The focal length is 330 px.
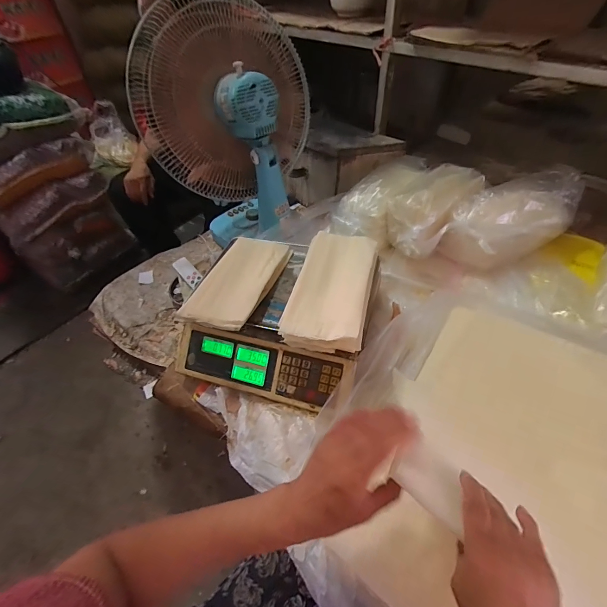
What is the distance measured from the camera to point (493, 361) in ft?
1.761

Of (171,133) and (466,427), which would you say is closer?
(466,427)

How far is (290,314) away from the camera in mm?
520

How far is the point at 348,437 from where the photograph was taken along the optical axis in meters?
0.311

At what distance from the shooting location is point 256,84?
0.613 metres

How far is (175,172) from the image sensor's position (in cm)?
79.3

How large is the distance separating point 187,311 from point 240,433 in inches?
8.92

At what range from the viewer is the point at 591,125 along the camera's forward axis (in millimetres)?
999

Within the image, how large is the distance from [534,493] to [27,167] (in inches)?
62.56

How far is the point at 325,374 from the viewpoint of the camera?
54.3cm

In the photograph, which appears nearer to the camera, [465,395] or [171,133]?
[465,395]

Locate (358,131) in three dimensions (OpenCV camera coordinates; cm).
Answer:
(19.4, -60.1, 114.2)

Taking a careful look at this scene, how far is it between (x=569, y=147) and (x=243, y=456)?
4.411 ft

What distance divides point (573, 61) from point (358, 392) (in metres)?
0.780

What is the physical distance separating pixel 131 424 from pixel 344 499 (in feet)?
3.278

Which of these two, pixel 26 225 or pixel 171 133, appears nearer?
pixel 171 133

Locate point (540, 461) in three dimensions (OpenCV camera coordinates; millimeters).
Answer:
(307, 205, 423)

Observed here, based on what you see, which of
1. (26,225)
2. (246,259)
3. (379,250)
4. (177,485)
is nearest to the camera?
(246,259)

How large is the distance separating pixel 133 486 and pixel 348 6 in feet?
5.531

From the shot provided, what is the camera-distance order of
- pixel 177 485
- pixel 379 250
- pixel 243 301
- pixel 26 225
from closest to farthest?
1. pixel 243 301
2. pixel 379 250
3. pixel 177 485
4. pixel 26 225

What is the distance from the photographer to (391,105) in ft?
5.224

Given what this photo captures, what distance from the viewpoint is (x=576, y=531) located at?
370mm

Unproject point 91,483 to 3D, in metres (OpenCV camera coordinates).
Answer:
(-0.659, 0.560, 1.014)
